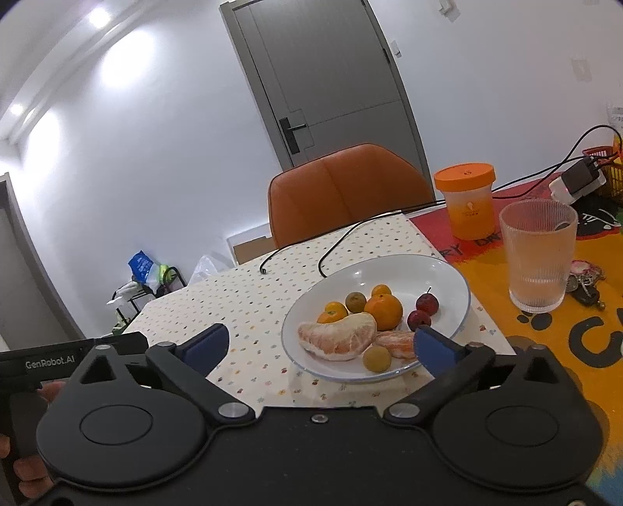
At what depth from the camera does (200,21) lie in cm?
129.2

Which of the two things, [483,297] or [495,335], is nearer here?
[495,335]

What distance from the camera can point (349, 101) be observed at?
1.555 m

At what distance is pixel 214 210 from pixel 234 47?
3.525 feet

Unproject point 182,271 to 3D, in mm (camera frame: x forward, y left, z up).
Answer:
(1951, 997, -101)

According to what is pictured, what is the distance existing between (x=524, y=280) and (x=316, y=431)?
10.72 inches

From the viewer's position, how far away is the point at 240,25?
52.33 inches

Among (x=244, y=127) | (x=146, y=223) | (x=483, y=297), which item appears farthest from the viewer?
(x=146, y=223)

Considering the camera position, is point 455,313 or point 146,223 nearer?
point 455,313

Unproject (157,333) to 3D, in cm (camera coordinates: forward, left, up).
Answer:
(50.0, 32.4, -15.1)

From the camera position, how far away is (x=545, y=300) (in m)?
0.226

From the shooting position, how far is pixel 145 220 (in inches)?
70.73

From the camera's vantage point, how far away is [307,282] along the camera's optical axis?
18.94 inches

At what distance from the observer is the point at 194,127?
1584 millimetres

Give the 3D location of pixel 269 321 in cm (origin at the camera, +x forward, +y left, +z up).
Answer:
(40.9, 7.3, -9.2)

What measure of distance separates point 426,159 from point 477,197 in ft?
4.823

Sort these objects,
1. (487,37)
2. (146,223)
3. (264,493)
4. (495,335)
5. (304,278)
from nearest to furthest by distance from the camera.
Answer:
1. (264,493)
2. (495,335)
3. (304,278)
4. (487,37)
5. (146,223)

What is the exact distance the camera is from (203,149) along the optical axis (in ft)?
5.390

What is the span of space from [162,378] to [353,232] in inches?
21.33

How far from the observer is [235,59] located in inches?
56.26

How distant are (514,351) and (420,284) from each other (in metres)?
0.146

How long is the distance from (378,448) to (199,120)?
1926 mm

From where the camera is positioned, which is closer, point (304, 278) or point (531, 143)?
point (304, 278)
